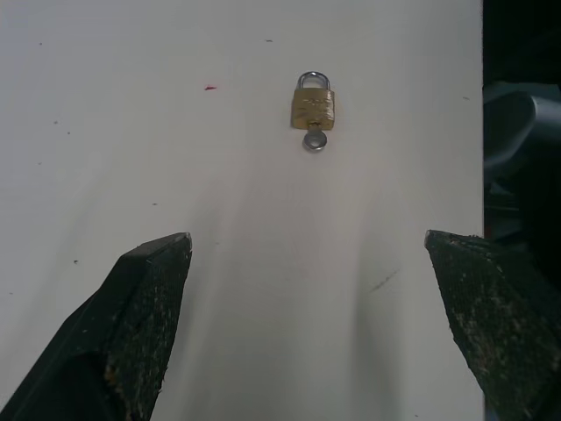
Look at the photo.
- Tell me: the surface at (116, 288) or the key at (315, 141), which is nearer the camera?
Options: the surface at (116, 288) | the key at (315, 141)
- the surface at (116, 288)
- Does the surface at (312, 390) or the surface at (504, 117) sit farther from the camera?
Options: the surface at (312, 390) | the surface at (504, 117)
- the surface at (504, 117)
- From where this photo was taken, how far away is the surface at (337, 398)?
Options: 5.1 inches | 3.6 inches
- 5.1 inches
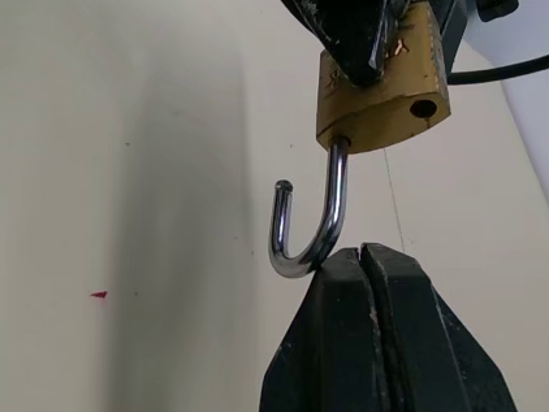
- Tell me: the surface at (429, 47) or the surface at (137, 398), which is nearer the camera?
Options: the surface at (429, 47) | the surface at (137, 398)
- the surface at (429, 47)
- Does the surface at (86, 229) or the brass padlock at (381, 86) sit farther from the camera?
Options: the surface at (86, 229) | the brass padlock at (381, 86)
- the surface at (86, 229)
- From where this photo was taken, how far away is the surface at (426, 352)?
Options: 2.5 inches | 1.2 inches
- 2.5 inches
